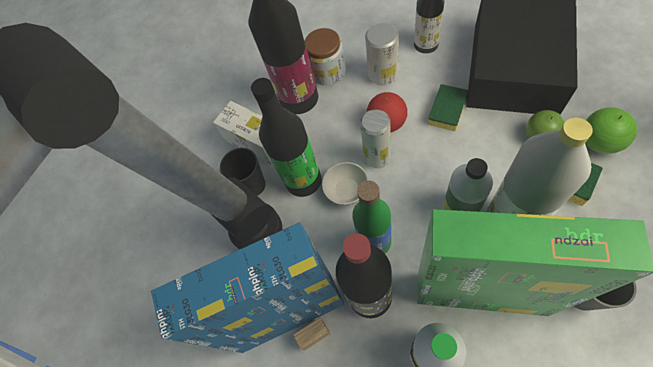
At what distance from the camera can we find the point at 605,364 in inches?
24.96

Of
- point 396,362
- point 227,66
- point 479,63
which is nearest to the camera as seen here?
point 396,362

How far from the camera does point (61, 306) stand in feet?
2.63

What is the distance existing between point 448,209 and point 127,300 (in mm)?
624

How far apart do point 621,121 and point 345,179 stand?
49.4 centimetres

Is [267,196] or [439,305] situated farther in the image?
[267,196]

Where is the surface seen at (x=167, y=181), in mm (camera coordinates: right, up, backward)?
(-192, 2, -499)

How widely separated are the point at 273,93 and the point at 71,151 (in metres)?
0.65

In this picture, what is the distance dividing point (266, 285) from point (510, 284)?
0.30 metres

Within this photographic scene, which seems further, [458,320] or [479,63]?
[479,63]

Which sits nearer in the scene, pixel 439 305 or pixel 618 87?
pixel 439 305

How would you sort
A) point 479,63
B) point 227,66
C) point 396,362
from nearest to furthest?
point 396,362 → point 479,63 → point 227,66

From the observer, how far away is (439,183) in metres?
0.80

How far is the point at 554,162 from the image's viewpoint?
501 millimetres

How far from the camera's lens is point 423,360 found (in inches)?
21.31

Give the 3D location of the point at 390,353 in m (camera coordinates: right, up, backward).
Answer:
(0.105, -0.281, -0.684)

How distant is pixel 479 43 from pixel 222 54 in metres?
0.60

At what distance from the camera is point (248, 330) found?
1.968 ft

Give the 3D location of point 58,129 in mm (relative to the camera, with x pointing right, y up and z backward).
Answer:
(-220, 45, -341)

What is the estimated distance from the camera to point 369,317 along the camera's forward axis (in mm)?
696

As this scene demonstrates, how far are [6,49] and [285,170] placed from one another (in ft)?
1.45

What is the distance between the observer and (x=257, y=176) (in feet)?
2.58

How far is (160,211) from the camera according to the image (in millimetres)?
862
